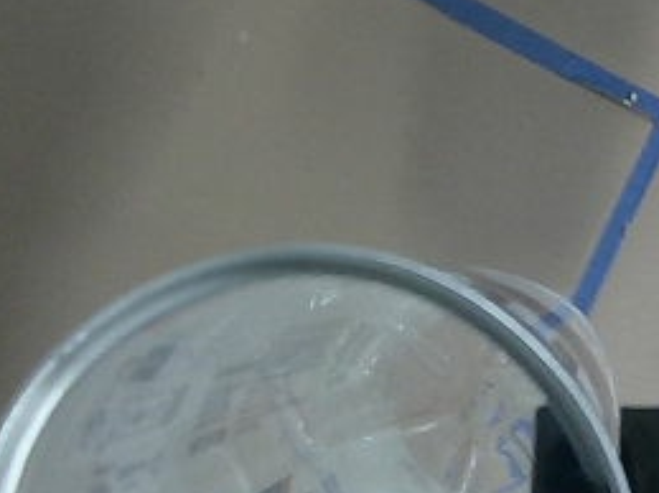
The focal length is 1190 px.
Pixel 207,443 has a depth from the camera of 24 centimetres.
The vector from pixel 301,359 to pixel 69,156 has a length of 15 centimetres.
Pixel 446,57 and pixel 276,168 sit about 7 centimetres from each other.
Measured in 3D, the distance from pixel 108,52 to pixel 207,443 is 17 centimetres.
